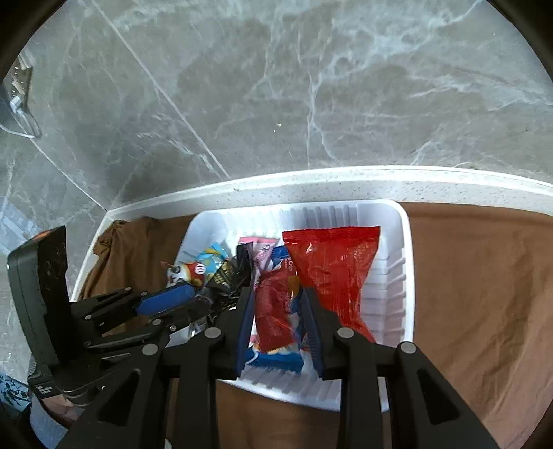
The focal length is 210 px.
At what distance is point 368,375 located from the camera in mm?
53

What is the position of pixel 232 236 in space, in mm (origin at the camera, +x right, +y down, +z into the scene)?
(-60, -3, 276)

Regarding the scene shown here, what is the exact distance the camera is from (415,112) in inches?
4.59

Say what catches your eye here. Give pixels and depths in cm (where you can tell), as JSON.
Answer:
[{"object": "brown cloth", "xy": [484, 294]}, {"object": "white ribbed tray", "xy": [397, 221], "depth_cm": 17.9}, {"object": "white speckled counter", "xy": [345, 182], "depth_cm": 19.3}, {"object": "large red bag", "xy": [331, 266], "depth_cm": 14.1}, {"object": "panda packet", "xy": [196, 269], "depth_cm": 21.5}]

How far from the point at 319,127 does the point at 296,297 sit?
0.140m

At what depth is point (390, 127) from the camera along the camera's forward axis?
138mm

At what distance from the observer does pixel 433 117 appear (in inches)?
4.43

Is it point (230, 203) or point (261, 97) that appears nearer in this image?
point (261, 97)

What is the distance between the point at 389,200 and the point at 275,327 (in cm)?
15.9

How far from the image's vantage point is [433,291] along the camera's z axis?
0.497ft

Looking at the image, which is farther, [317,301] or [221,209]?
[221,209]

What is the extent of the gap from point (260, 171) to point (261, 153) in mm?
27

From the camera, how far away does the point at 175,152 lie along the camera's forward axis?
0.219 meters

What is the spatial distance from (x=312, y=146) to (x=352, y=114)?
5.1 centimetres

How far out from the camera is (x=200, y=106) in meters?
0.158

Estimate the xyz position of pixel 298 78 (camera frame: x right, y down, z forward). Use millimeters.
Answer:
(15, -118, 123)

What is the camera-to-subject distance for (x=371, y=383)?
0.164 feet

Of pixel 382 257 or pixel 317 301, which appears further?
pixel 382 257
